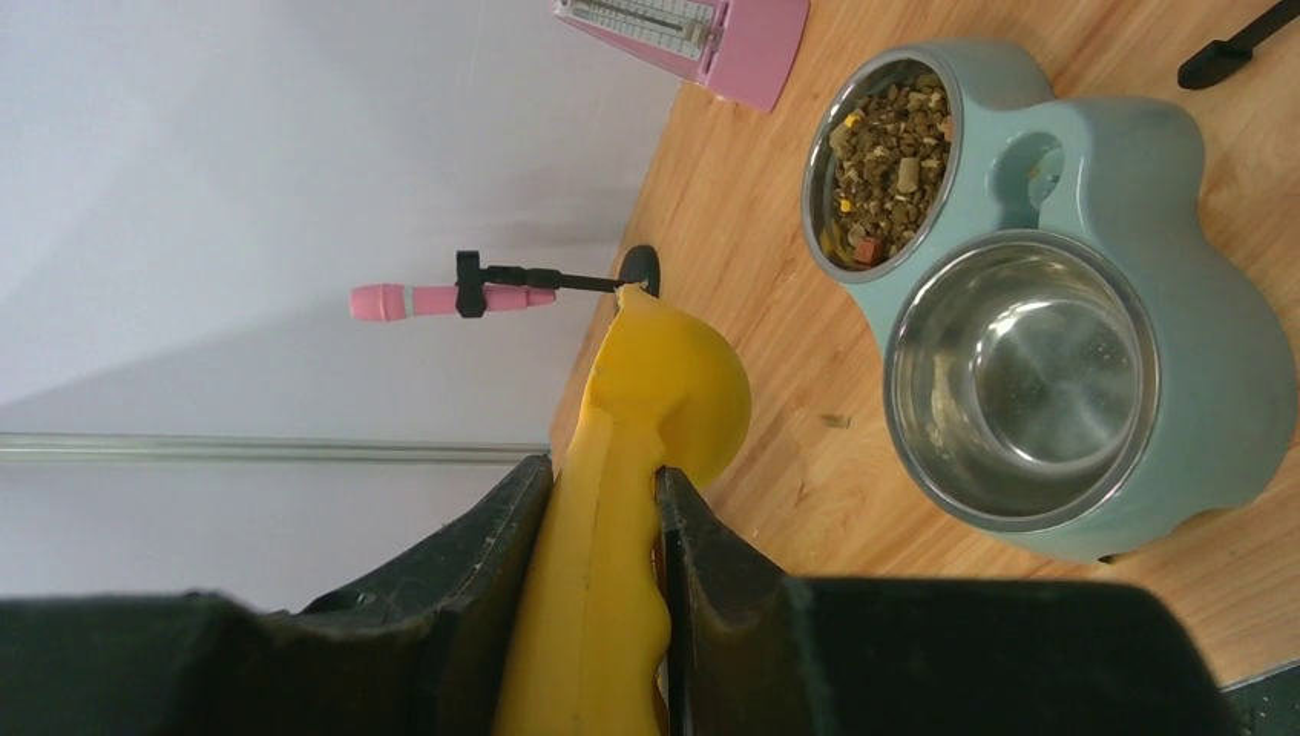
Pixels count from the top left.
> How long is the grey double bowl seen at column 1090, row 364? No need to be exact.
Roughly 25 cm at its longest.
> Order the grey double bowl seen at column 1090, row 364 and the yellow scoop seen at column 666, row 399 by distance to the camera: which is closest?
The yellow scoop is the nearer one.
